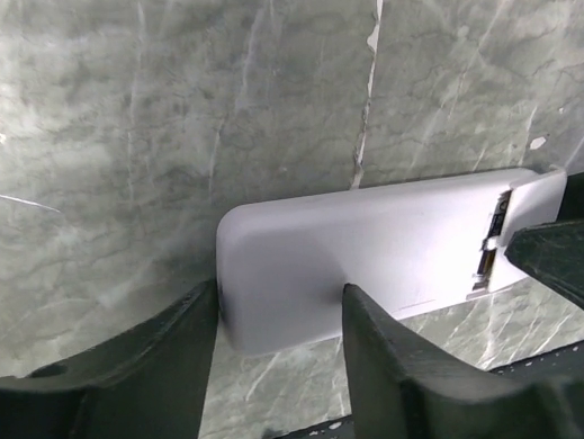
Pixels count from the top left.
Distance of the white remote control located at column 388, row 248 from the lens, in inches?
5.9 in
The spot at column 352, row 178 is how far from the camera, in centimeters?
15.4 cm
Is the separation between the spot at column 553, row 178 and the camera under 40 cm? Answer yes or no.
yes
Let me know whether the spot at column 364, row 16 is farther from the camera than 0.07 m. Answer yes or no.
yes
